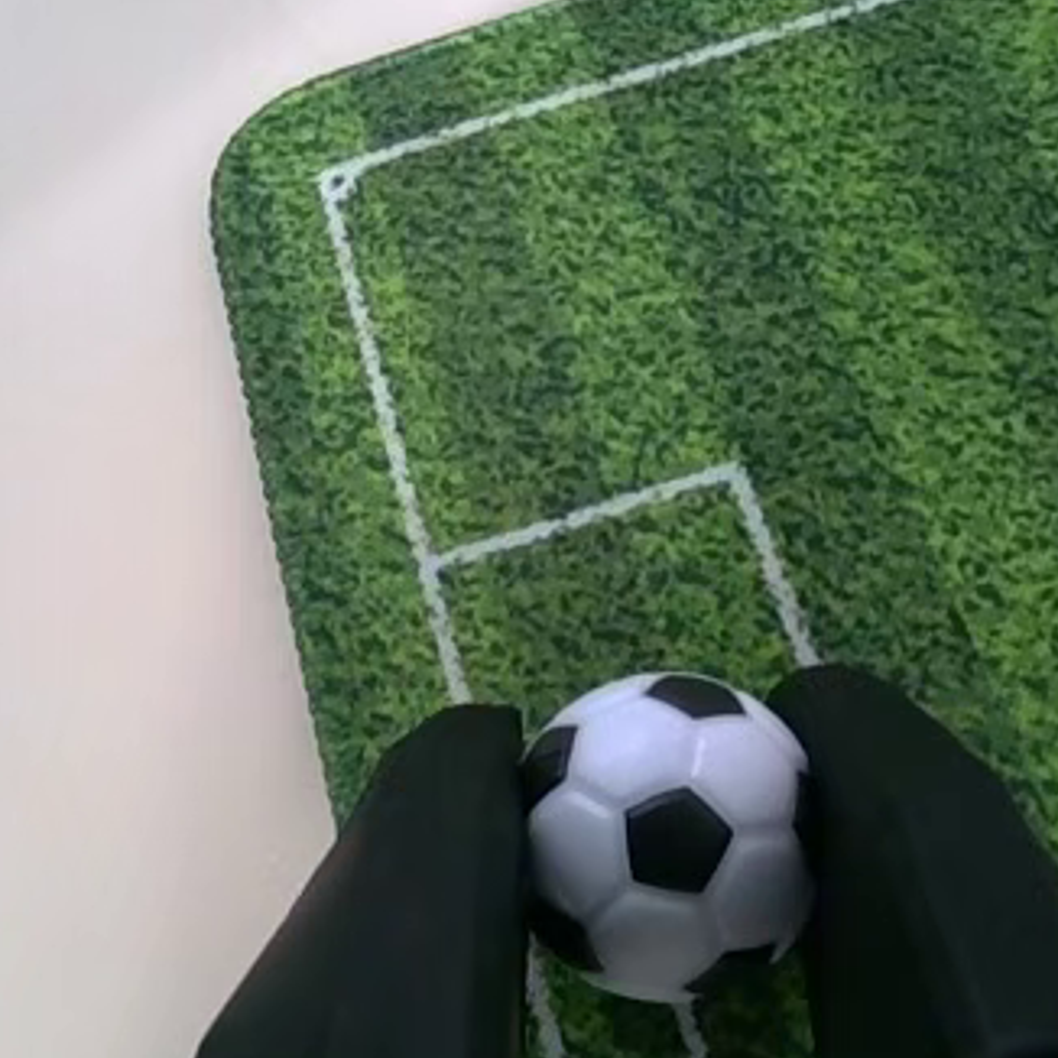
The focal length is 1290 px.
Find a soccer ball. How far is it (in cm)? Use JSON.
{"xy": [670, 829], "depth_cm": 8.2}
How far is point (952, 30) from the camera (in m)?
0.14
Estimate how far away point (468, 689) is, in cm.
11.4
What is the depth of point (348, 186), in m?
0.14
